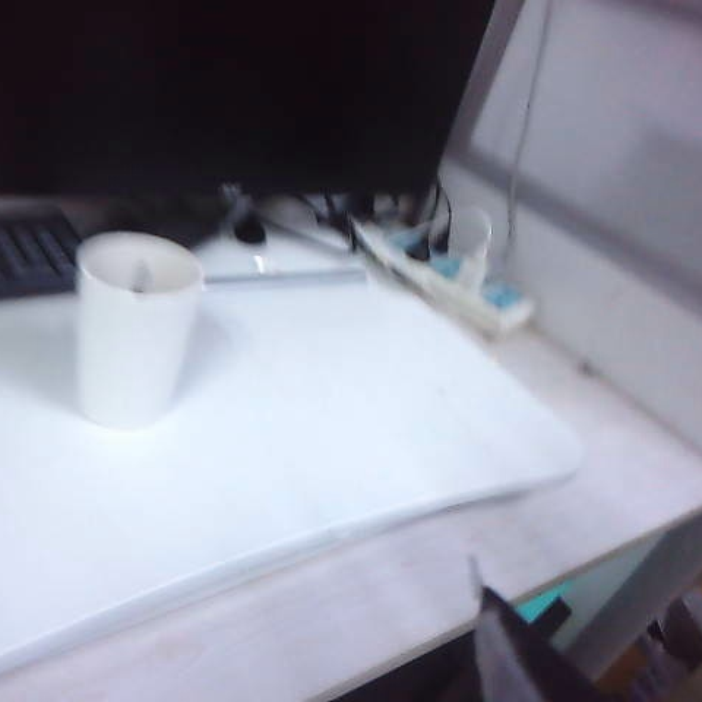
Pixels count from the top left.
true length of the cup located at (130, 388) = 0.140 meters
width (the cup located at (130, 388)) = 0.075 meters
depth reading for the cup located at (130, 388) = 0.461 meters
